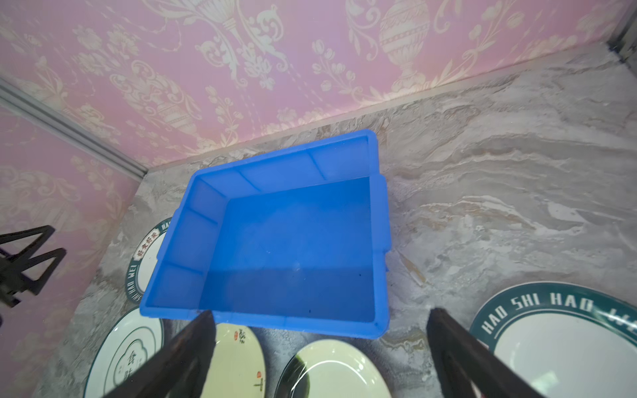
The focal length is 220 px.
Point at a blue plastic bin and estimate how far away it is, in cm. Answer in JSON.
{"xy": [277, 243], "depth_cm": 40.2}
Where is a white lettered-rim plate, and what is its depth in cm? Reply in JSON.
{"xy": [560, 330], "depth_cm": 22.7}
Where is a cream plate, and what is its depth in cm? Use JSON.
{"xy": [328, 369], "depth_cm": 29.0}
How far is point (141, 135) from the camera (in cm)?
64.7
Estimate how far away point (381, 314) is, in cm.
21.0
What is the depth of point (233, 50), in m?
0.425
